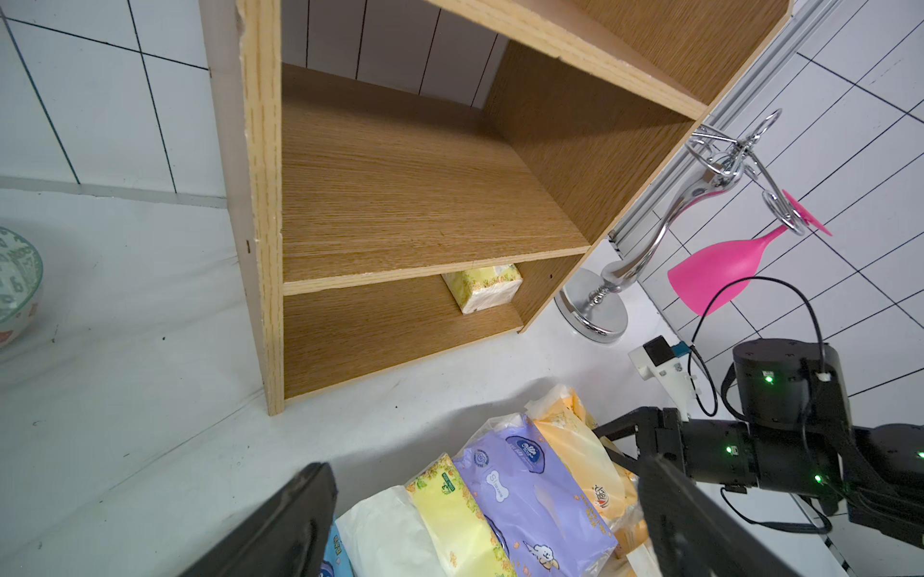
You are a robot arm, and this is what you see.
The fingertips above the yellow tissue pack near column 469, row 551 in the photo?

Yes.

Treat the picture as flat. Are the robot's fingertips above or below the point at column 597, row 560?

The robot's fingertips appear above the point at column 597, row 560 in the picture.

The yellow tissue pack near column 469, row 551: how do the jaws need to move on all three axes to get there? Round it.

To land the fingertips on the yellow tissue pack near column 469, row 551, translate the gripper 0.01 m to the left, 0.18 m down and 0.07 m forward.

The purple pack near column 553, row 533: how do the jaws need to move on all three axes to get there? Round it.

To land the fingertips on the purple pack near column 553, row 533, translate the gripper 0.06 m to the right, 0.21 m down and 0.09 m forward.

